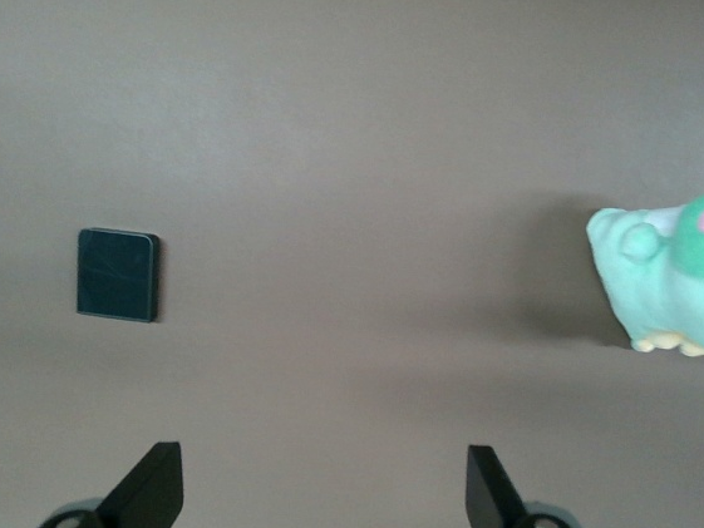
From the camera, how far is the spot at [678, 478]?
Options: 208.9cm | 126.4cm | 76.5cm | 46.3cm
46.3cm
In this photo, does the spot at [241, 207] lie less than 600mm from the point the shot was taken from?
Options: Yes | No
Yes
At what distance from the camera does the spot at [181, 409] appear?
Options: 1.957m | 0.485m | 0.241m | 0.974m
0.485m
